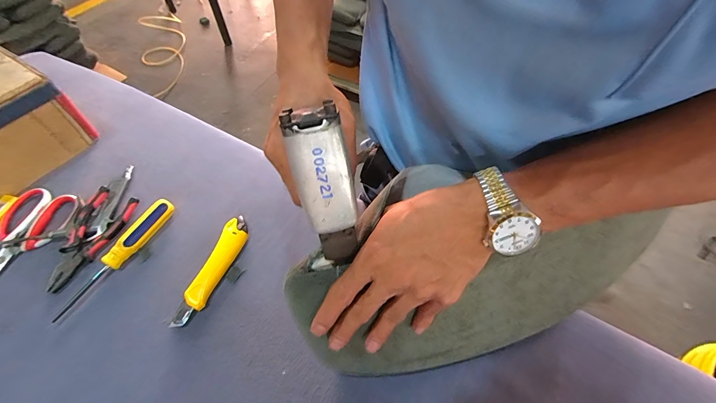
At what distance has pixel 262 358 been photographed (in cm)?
39.5

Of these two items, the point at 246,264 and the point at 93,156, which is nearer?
the point at 246,264

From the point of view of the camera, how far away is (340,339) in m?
0.291

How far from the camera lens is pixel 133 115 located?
2.068ft

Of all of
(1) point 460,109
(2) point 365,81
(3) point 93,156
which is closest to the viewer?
(1) point 460,109

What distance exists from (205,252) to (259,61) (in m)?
1.764

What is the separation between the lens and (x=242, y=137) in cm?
162.7

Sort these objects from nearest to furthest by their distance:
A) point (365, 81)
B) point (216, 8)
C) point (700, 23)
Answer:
1. point (700, 23)
2. point (365, 81)
3. point (216, 8)

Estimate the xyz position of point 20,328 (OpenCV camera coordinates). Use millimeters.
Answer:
(-436, 163, 415)

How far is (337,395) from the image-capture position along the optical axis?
1.230 feet

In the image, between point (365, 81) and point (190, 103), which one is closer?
point (365, 81)

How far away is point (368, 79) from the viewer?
0.363m

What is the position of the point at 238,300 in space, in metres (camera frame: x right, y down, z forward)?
(-0.159, 0.131, 0.430)

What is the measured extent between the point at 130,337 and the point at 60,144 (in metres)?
0.368

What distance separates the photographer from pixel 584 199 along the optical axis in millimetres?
222

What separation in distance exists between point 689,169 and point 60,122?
0.771 metres

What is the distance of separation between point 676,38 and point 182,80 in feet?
6.890

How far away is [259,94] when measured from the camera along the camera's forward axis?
177.9cm

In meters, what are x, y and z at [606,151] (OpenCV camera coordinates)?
(0.163, -0.033, 0.216)

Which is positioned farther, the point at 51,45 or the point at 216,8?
the point at 216,8

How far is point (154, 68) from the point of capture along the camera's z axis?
6.863 ft

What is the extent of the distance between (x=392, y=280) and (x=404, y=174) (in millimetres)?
101

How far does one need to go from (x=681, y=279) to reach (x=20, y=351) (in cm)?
186.3
